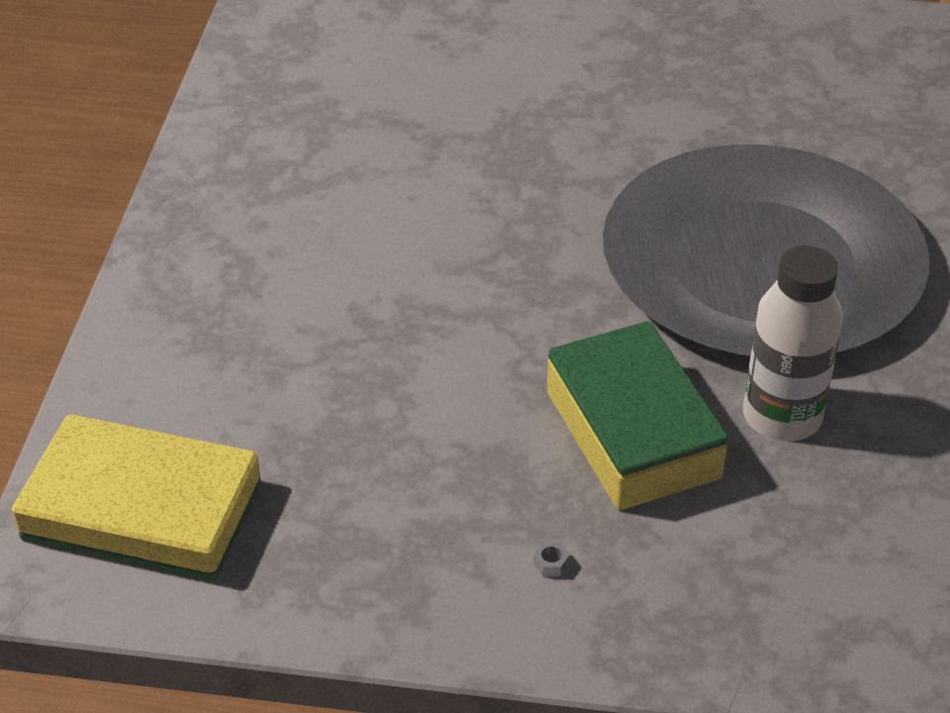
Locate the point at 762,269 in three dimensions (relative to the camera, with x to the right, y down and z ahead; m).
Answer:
(0.175, -0.053, 1.075)

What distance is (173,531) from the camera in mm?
901

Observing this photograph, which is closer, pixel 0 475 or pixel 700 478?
pixel 700 478

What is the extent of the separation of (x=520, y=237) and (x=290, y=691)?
349mm

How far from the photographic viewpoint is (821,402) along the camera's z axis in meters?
0.97

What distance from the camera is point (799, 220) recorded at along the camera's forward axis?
1.11 m

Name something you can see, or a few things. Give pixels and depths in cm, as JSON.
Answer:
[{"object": "bottle", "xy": [795, 347], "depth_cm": 92.9}]

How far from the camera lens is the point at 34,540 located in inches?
36.42

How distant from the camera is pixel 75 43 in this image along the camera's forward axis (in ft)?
8.03

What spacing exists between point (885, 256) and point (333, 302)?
1.101 ft

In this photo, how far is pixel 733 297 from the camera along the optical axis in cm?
105.7

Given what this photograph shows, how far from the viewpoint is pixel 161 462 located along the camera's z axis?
3.064 ft

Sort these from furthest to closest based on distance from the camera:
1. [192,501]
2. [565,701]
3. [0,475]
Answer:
[0,475] → [192,501] → [565,701]

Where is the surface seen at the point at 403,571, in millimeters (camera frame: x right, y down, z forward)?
(-37, 112, 915)

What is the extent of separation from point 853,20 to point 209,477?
619 millimetres

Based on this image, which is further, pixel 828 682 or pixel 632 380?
pixel 632 380

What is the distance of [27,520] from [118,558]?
5.1 cm

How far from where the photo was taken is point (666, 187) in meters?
1.12
